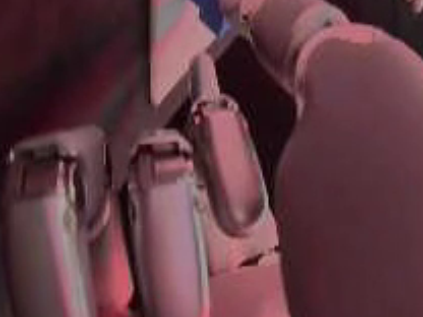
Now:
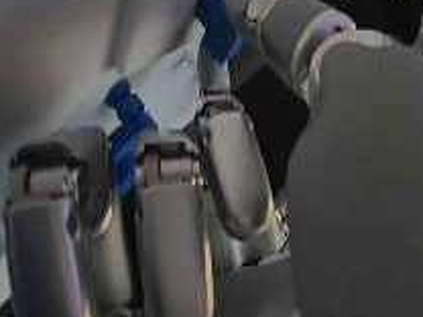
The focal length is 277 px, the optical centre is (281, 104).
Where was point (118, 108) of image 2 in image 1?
out of view
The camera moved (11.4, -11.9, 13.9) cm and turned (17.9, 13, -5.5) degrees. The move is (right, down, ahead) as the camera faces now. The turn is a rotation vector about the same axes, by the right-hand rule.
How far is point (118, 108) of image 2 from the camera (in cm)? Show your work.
In image 1: out of view, so can't triangulate
Depth ≈ 11.7 cm
